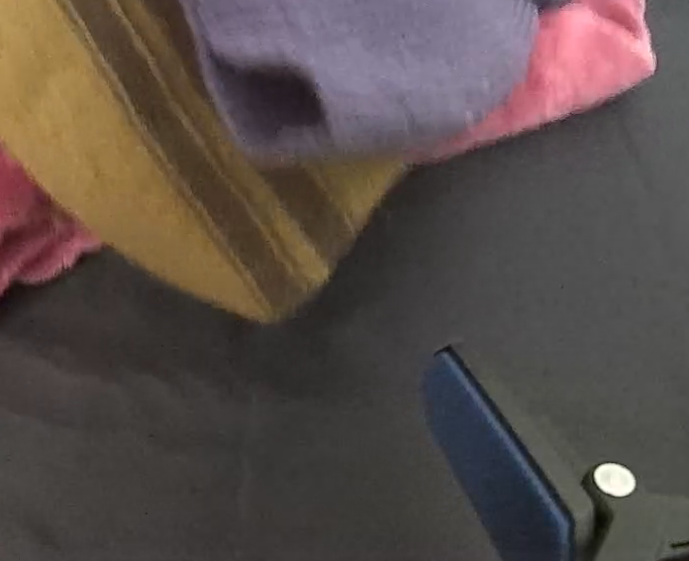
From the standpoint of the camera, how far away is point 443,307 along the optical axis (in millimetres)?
260

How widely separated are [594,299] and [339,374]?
125 millimetres

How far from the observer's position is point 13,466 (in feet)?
0.648

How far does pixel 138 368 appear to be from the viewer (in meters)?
0.232

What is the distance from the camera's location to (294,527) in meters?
0.203

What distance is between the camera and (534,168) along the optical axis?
1.041 ft

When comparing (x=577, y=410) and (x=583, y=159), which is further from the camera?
(x=583, y=159)

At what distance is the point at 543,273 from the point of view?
0.277 metres

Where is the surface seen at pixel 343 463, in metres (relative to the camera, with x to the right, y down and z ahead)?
(0.002, 0.067, 0.217)

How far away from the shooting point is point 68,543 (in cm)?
18.7

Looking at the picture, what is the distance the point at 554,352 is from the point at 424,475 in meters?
0.077

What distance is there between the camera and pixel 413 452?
0.723 feet

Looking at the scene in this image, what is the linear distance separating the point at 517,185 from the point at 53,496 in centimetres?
25.8

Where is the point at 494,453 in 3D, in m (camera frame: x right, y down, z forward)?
(0.027, 0.030, 0.100)

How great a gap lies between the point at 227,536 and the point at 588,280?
192mm

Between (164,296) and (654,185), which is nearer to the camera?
(164,296)

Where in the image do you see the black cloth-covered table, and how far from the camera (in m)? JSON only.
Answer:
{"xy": [626, 289], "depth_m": 0.274}
